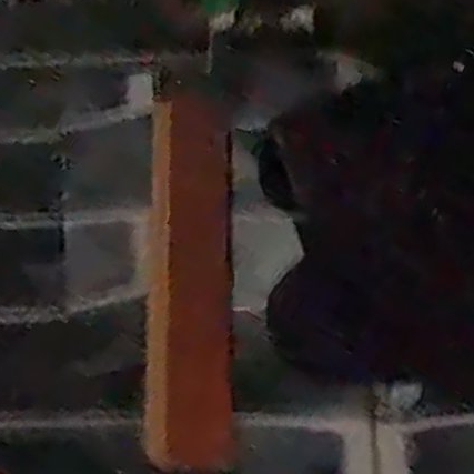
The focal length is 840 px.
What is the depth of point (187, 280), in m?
0.537
